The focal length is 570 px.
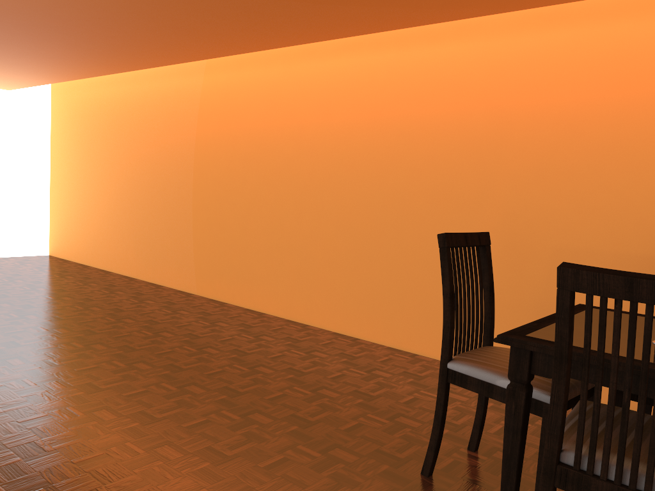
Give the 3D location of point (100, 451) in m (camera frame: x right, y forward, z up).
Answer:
(-0.76, 1.90, -0.69)

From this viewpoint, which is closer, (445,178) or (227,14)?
(227,14)

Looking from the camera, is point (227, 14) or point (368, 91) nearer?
point (227, 14)

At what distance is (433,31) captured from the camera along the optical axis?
3.13m

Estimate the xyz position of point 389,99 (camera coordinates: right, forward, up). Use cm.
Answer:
(37, 332, 86)

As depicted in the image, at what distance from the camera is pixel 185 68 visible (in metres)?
4.57

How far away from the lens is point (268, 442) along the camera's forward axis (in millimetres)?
2032

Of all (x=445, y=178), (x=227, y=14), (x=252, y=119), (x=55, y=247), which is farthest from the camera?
(x=55, y=247)

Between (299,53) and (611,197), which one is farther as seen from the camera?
(299,53)

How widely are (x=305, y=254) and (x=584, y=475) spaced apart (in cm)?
277

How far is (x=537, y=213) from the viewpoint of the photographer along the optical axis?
2.79 meters

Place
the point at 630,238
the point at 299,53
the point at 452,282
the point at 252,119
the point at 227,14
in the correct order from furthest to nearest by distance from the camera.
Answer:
1. the point at 252,119
2. the point at 299,53
3. the point at 227,14
4. the point at 630,238
5. the point at 452,282

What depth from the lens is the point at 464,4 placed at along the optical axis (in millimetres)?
2364

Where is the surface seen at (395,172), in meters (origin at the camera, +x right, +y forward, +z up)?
(0.40, 3.32, 0.42)

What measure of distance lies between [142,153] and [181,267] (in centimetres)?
113

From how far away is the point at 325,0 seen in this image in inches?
95.1

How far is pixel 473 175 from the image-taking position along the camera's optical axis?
301 centimetres

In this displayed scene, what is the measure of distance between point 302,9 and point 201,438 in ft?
6.12

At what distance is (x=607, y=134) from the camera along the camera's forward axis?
8.46ft

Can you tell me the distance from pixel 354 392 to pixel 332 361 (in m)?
0.46

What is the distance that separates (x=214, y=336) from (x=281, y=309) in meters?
0.69

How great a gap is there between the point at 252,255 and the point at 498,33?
222 cm

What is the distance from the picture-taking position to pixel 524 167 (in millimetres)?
2830
